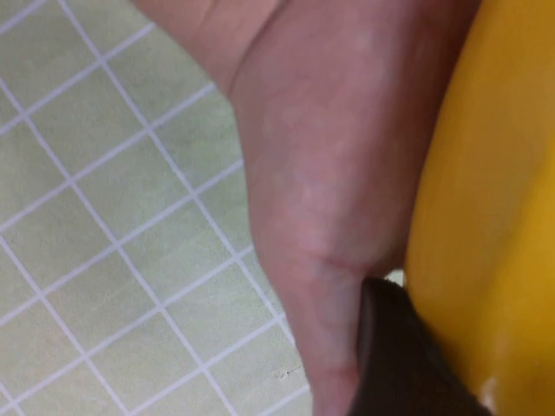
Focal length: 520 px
I'm checking: point 152,374 further than 5 in from the camera? Reply YES or NO.

YES

distance camera point 210,134
(Unit: inches)

10.7 in

Distance from camera: which is greater, point 232,352 or the palm at 329,156?

point 232,352

Need the closer of point 336,305 and point 58,295 to the camera.

point 336,305

Checking: how far is the palm at 329,156 from point 152,374 in inches?

8.8 in

Along the viewing direction, how far away is point 26,145 in inches?

10.8 in

